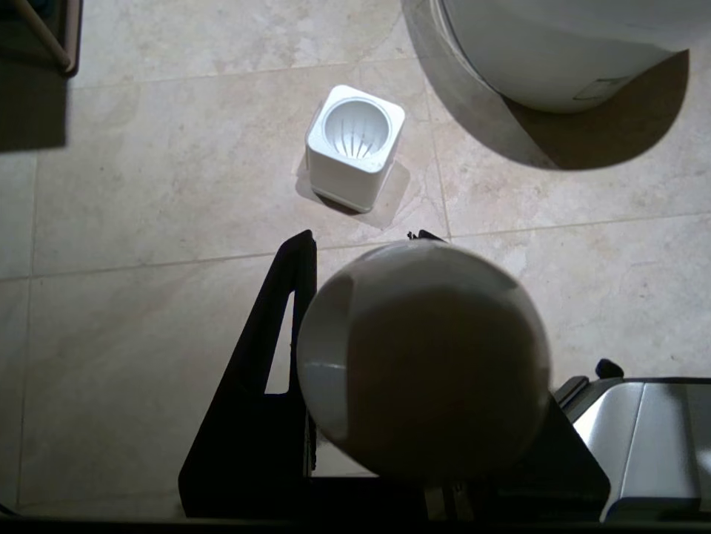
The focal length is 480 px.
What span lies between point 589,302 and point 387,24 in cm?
53.4

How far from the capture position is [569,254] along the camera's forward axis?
70.8cm

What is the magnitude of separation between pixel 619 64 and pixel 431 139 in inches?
10.03

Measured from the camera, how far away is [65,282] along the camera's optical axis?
25.90 inches

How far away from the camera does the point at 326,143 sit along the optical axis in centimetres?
58.9

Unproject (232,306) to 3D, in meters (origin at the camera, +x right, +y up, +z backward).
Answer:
(-0.173, -0.055, -0.663)

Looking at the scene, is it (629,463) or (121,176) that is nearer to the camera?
(629,463)

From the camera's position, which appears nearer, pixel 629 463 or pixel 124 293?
pixel 629 463

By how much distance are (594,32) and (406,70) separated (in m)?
0.29

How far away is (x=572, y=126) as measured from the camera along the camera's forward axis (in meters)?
0.76

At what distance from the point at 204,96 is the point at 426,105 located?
13.76 inches

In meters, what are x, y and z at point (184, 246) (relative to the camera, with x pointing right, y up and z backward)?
(-0.248, 0.030, -0.681)

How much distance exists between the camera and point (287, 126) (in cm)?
73.8

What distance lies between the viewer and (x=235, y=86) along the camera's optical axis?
752 mm

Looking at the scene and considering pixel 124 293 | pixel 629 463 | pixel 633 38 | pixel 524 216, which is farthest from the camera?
pixel 524 216

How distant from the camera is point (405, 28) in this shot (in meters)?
0.79

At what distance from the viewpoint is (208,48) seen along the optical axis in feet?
2.52

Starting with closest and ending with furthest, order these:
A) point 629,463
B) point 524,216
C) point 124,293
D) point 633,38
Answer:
point 629,463, point 633,38, point 124,293, point 524,216

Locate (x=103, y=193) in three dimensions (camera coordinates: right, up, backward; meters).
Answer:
(-0.379, 0.111, -0.694)

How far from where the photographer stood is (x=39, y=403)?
24.30 inches

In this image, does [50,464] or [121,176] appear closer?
[50,464]

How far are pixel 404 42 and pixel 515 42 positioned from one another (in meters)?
0.19

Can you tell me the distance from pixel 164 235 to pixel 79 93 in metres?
0.29
